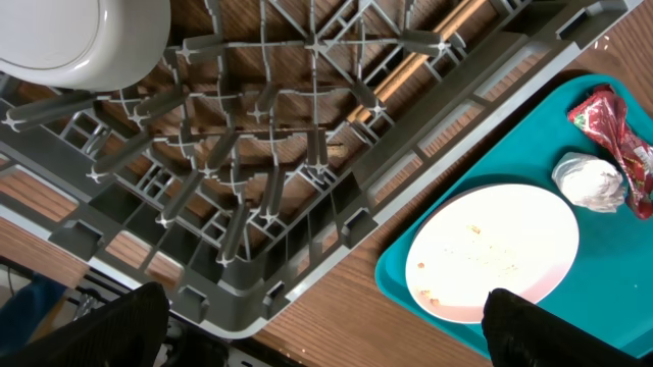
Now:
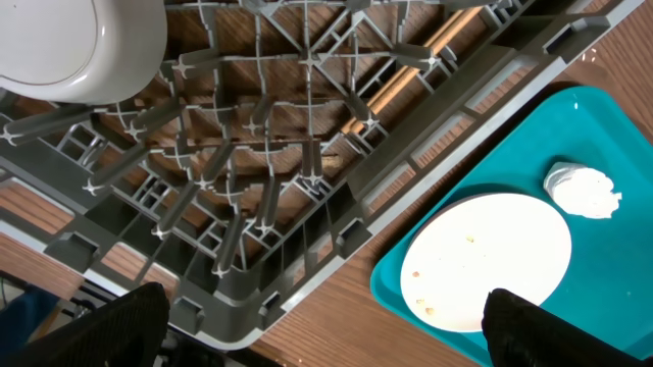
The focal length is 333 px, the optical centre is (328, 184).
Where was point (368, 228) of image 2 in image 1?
[374, 218]
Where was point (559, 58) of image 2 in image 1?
[573, 44]
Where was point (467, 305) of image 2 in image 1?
[473, 295]
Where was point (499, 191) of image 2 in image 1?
[507, 181]
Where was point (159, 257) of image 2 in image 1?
[163, 246]
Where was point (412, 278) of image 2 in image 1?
[417, 269]
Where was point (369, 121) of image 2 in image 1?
[376, 108]
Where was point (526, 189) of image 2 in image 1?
[535, 179]
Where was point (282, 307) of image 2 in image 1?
[286, 297]
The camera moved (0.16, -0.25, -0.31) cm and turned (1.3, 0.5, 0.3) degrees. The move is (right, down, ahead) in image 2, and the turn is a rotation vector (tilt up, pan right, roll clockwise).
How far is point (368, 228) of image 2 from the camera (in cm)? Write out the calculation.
In image 1: (374, 218)
Lens distortion: small
Corrected for the turn = (374, 218) rotated by (-1.3, -0.5, -0.3) degrees = (371, 225)
Parallax in x = 371 - 368 = 3 px, too small to triangulate
Estimated depth ~ 23.3 cm
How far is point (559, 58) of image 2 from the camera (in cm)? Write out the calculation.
In image 1: (573, 44)
Lens distortion: small
Corrected for the turn = (573, 44) rotated by (-1.3, -0.5, -0.3) degrees = (566, 52)
Parallax in x = 566 - 559 = 7 px, too small to triangulate
Estimated depth ~ 19.5 cm
